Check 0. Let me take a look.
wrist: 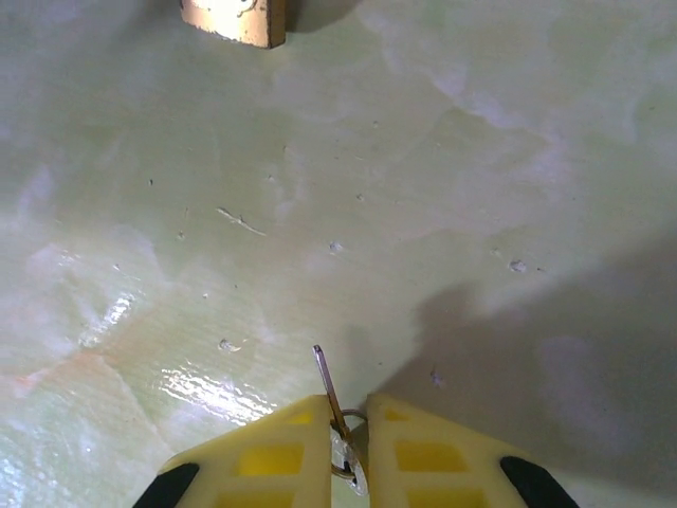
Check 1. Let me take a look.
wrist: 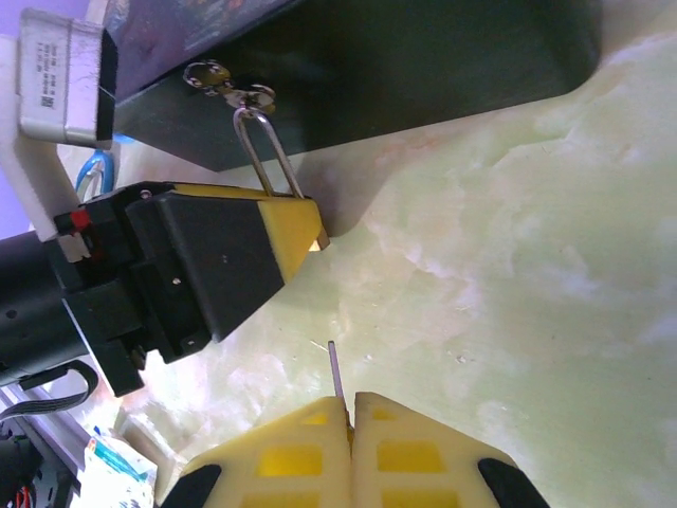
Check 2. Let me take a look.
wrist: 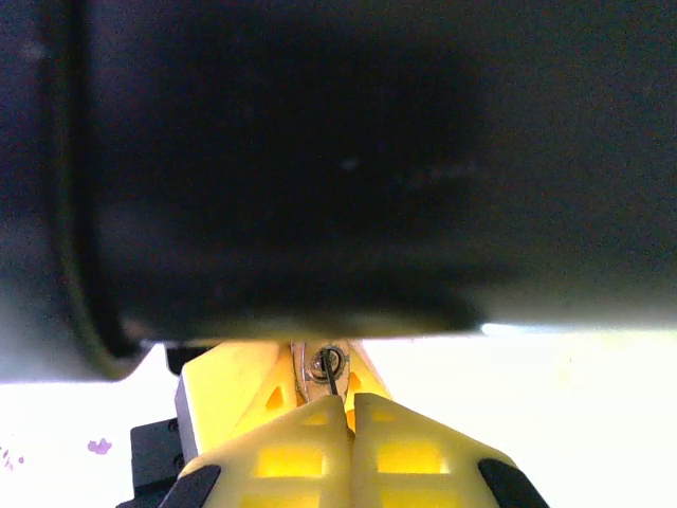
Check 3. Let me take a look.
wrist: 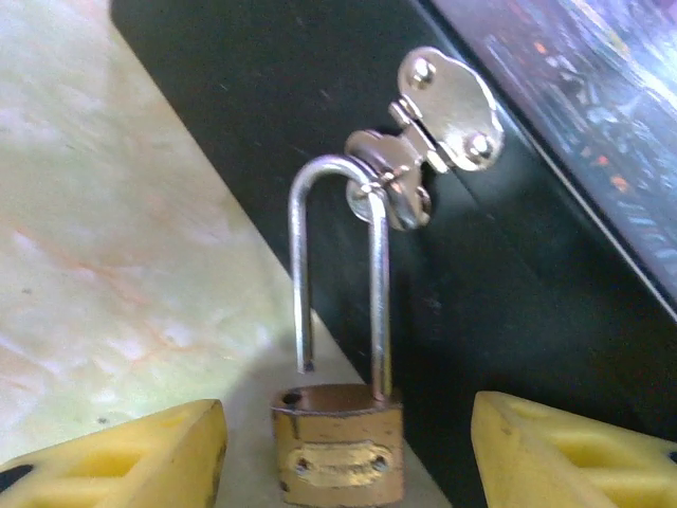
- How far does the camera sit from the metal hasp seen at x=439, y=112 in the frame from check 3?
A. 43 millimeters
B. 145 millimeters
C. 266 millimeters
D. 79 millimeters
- D
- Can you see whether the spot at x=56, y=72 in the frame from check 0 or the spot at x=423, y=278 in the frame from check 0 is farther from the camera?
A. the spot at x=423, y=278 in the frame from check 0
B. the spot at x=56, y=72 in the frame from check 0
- B
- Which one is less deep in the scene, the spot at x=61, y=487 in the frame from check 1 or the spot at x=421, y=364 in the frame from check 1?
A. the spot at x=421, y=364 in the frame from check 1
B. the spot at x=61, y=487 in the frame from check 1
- A
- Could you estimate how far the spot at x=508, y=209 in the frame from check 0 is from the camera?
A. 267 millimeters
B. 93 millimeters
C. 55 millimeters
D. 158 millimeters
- B
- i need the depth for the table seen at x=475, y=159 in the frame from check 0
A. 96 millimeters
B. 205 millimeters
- A
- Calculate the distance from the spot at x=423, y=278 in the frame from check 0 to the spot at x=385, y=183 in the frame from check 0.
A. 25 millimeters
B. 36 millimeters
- A
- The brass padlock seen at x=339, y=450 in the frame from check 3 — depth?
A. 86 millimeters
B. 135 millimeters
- A
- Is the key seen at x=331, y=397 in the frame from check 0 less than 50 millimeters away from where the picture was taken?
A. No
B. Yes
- A
